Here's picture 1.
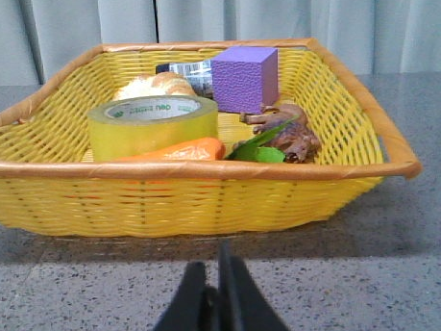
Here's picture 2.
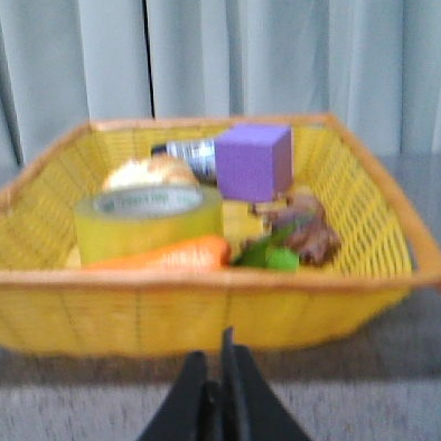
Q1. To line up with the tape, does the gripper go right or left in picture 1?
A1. Left.

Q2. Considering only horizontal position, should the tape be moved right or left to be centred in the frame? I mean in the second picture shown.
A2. Right.

